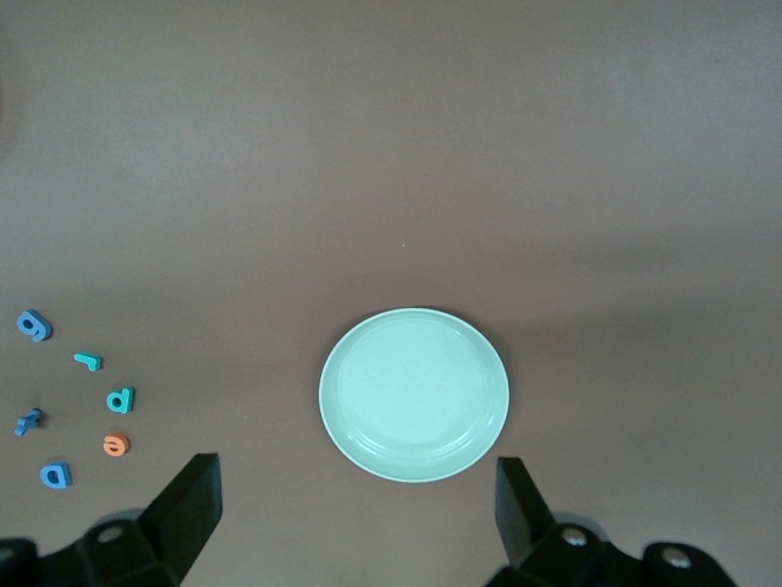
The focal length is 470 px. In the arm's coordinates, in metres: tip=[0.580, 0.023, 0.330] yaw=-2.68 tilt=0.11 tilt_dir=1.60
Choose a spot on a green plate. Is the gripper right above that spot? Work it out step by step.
Green plate: at (416, 395)
Spot straight below the gripper: (395, 283)
Offset right in the picture ≈ 0.021 m
Offset up in the picture ≈ -0.123 m
Picture right, in the arm's axes = (cos(yaw), sin(yaw)) = (cos(-2.68), sin(-2.68)) = (-0.895, -0.445)
Picture up, in the arm's axes = (-sin(yaw), cos(yaw)) = (0.445, -0.895)
Move = offset right × picture right + offset up × picture up = 0.021 × (-0.895, -0.445) + (-0.123) × (0.445, -0.895) = (-0.074, 0.101) m
Target = tip + move = (0.580, 0.023) + (-0.074, 0.101) = (0.506, 0.124) m
Length of the move = √((-0.074)² + 0.101²) = 0.125 m
Lined up (within 0.02 m)? 0.125 ≥ 0.02, so no
